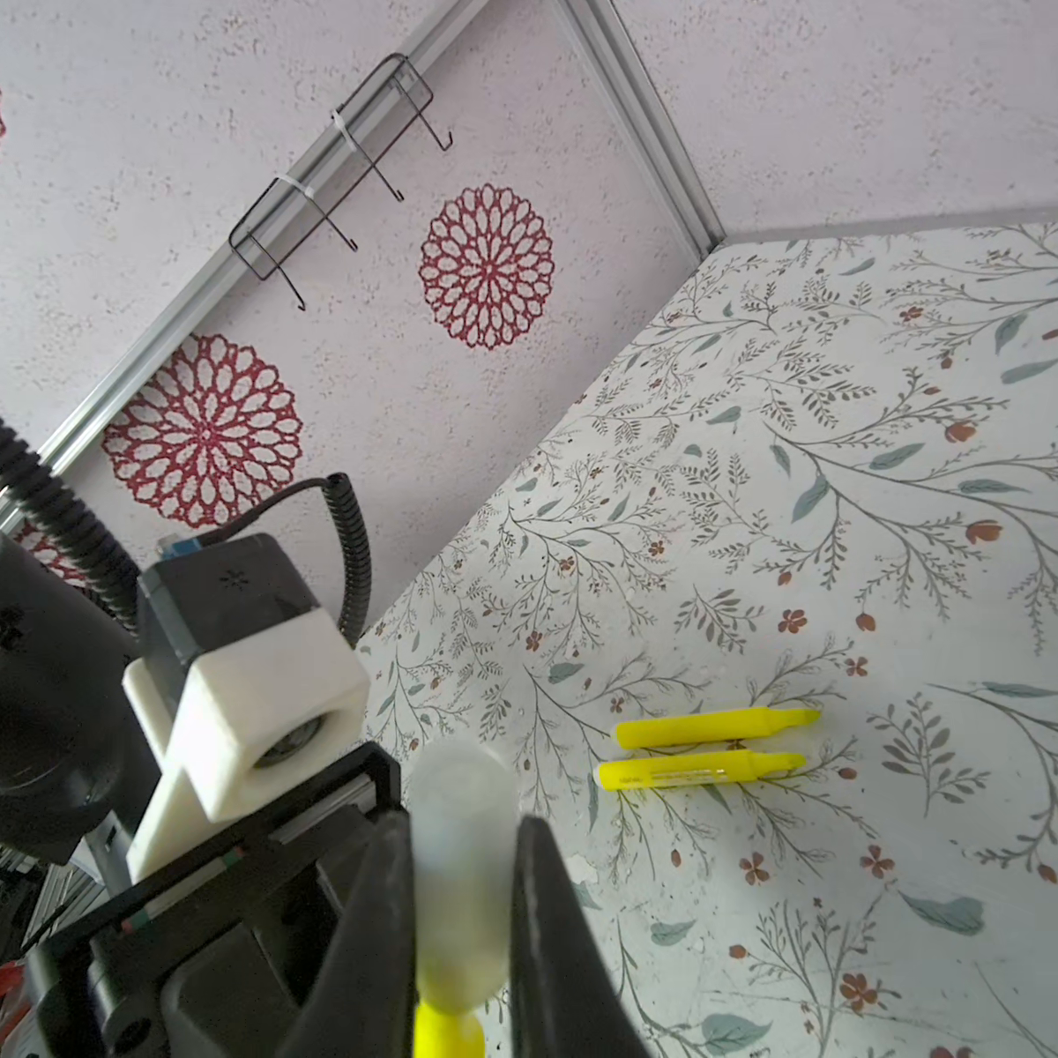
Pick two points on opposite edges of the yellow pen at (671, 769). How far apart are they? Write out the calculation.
True span ≈ 11.7 cm
Opposite edges: (597, 775), (805, 761)
Apparent span = √((805 − 597)² + (775 − 761)²) = 208 px
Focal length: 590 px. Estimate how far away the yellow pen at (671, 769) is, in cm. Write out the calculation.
Depth = focal length × true span ÷ apparent span = 590 × 11.7 ÷ 208 = 33.2 cm
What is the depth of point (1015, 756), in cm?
26.0
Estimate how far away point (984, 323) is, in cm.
40.1
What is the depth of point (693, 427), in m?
0.541
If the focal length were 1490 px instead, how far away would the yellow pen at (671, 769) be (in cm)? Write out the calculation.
Depth = focal length × true span ÷ apparent span = 1490 × 11.7 ÷ 208 = 83.8 cm
